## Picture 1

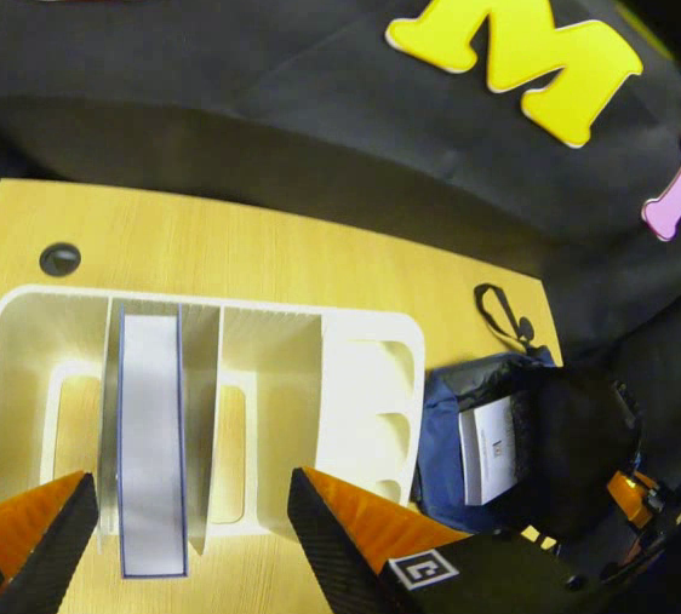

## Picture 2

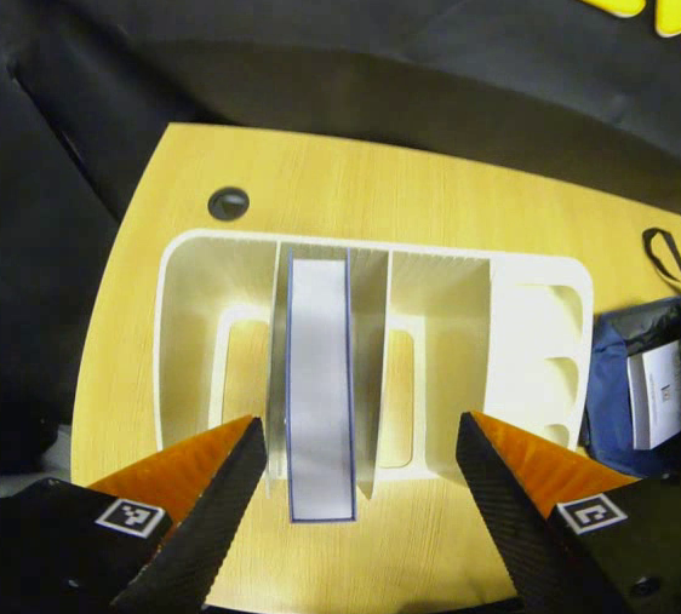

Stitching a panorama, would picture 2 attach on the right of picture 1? no
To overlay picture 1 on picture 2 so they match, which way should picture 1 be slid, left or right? right
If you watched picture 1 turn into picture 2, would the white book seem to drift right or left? right
